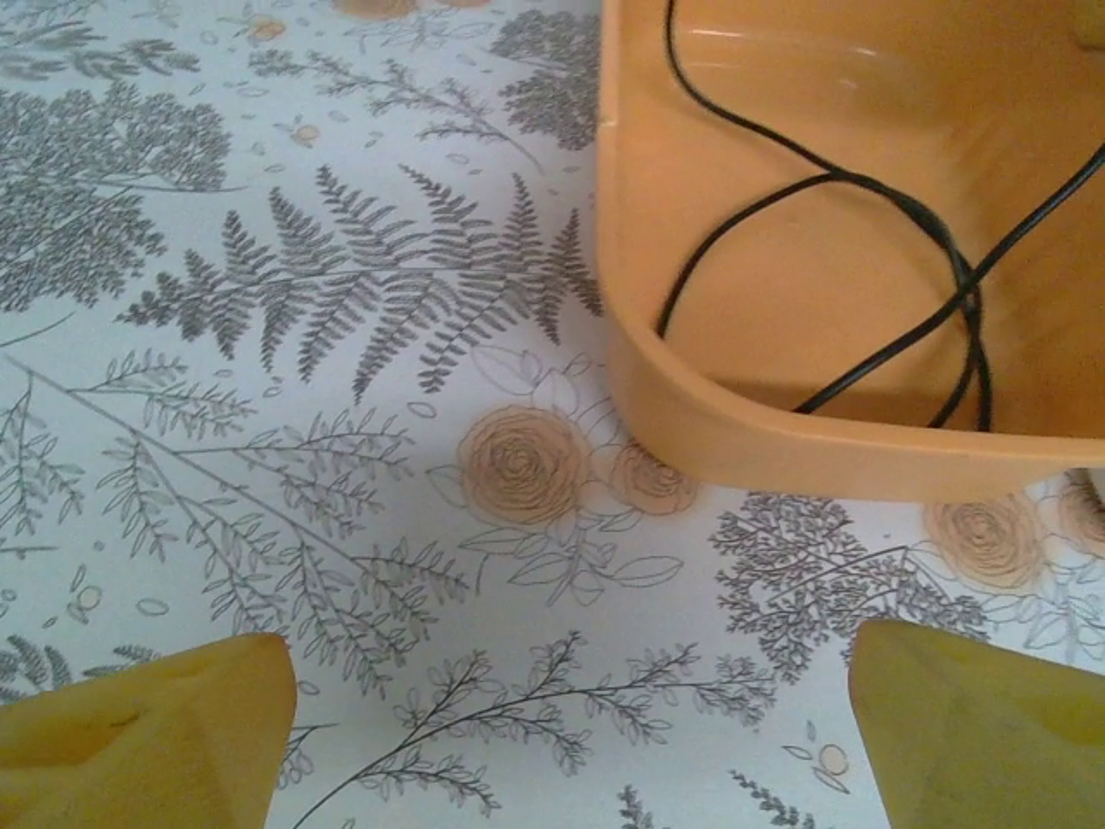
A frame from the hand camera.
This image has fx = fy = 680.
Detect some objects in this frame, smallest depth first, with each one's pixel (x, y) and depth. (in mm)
black cable: [967, 299], 242 mm
orange plastic bin: [978, 111], 263 mm

